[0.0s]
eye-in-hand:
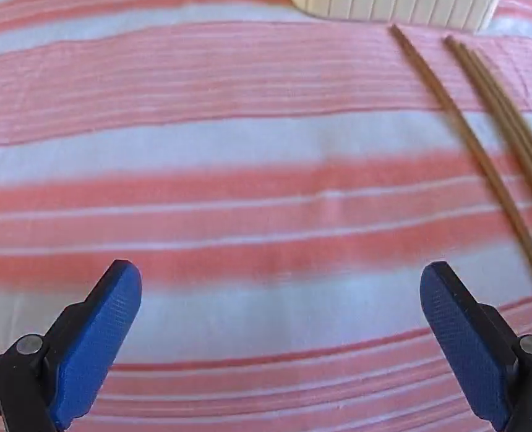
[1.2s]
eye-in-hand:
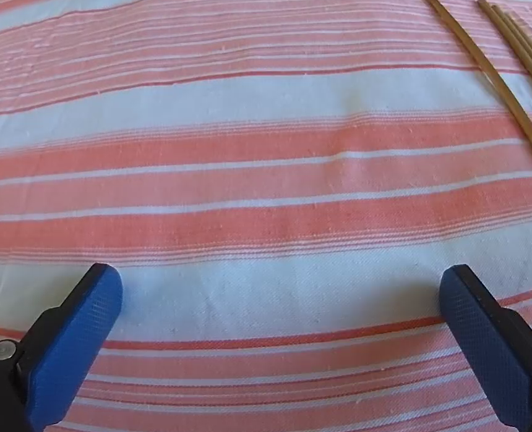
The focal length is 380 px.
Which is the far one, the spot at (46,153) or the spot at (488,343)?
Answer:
The spot at (46,153) is farther.
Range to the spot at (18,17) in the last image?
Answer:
19.6 centimeters or so.
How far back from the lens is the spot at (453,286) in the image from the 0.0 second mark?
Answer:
That's 9.3 centimeters.
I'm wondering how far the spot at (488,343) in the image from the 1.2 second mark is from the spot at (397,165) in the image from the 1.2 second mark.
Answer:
Straight line: 7.4 centimeters.
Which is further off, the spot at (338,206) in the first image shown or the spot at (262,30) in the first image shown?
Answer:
That would be the spot at (262,30) in the first image shown.
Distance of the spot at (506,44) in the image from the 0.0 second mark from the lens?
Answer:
Roughly 22.4 centimeters.
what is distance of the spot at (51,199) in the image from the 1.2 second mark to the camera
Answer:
It's roughly 12.9 centimeters from the lens.
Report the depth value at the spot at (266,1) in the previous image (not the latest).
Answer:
The spot at (266,1) in the previous image (not the latest) sits about 22.8 centimeters away.
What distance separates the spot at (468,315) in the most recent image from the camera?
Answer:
8.8 centimeters.
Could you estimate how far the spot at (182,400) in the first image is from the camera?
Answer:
11.5 centimeters or so.
